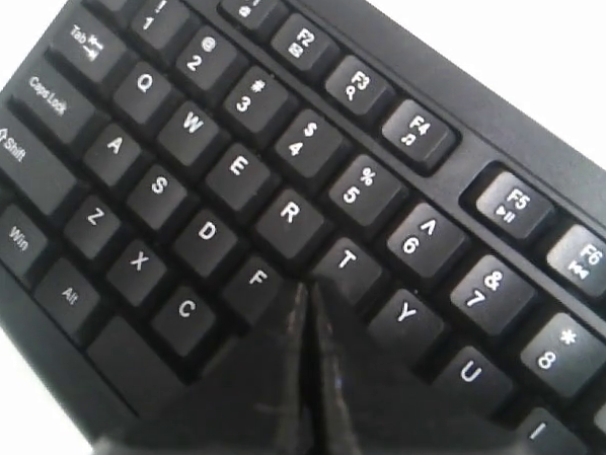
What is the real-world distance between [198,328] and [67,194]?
5.6 cm

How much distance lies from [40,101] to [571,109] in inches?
6.04

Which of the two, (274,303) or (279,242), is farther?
(279,242)

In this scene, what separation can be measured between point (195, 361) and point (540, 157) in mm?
101

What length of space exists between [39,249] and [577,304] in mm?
143

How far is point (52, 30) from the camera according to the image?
154 mm

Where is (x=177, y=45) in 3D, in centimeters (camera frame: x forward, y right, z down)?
(14.0, -3.5, -5.2)

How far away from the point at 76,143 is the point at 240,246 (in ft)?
0.20

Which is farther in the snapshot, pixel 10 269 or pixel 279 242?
pixel 10 269

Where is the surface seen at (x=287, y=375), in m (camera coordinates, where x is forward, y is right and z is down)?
(0.075, -0.002, 0.022)

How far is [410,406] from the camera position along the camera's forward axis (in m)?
0.07

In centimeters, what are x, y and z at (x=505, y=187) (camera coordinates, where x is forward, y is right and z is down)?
(11.7, 4.7, -0.9)

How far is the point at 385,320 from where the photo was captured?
123 mm

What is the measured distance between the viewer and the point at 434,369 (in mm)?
120

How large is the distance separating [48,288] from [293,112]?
87mm

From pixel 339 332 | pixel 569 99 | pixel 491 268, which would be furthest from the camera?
pixel 569 99

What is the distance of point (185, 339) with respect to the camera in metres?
0.14

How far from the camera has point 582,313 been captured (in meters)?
0.11

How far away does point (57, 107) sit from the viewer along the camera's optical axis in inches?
5.82

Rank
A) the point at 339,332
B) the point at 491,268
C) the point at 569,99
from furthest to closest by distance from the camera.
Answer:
the point at 569,99
the point at 491,268
the point at 339,332

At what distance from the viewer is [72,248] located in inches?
5.74

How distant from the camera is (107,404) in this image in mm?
144

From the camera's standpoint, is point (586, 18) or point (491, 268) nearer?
point (491, 268)
